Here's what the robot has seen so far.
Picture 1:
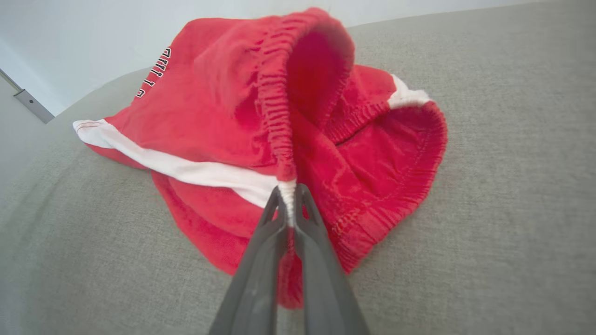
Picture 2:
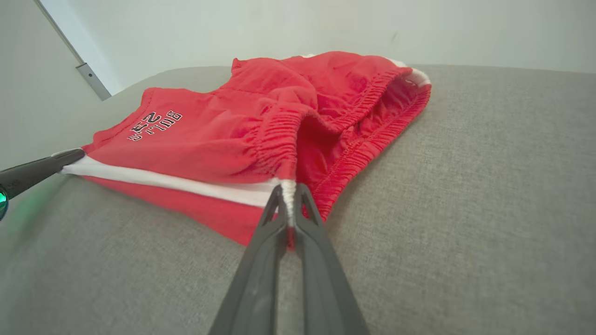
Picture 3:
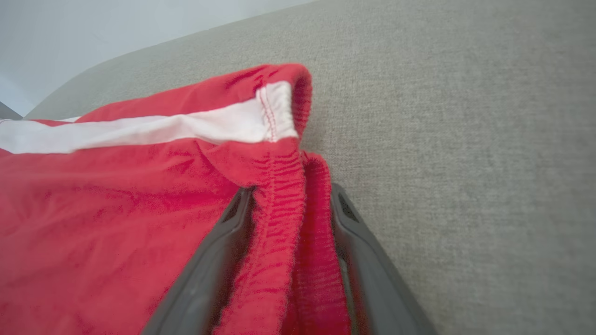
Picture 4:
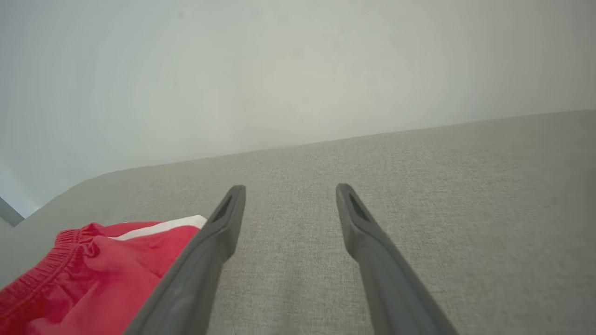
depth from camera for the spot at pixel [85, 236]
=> Roughly 9 inches from the viewpoint.
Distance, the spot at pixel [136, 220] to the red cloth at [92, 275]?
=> Somewhere around 5 inches.
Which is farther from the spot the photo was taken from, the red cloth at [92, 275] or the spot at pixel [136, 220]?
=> The spot at pixel [136, 220] is farther.
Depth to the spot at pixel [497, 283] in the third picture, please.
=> 3 inches, roughly.
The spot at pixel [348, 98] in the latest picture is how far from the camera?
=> Close to 19 inches.
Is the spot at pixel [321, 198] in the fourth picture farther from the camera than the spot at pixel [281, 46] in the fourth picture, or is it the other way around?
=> The spot at pixel [281, 46] in the fourth picture, I'd say.
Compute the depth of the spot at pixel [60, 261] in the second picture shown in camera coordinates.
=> Estimated at 7 inches.
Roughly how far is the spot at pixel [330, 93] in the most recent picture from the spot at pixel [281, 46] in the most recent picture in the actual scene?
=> Straight line: 5 inches.
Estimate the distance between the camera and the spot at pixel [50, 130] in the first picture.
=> About 13 inches.
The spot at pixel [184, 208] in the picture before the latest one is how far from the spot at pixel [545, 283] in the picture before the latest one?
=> 6 inches or so.
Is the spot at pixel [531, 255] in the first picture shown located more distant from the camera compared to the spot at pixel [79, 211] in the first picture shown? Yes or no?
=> No
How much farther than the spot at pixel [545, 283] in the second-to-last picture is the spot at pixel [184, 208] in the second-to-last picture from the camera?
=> About 2 inches further away.
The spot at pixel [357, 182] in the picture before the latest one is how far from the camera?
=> Roughly 4 inches from the viewpoint.
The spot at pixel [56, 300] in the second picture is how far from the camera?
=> 6 inches.
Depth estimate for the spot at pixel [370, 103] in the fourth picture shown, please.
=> I'd estimate 19 inches.
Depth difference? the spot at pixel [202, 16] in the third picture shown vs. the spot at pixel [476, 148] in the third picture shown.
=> The gap is 14 inches.
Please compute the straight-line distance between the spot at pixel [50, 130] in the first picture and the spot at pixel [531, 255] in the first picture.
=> I'd say 22 inches.
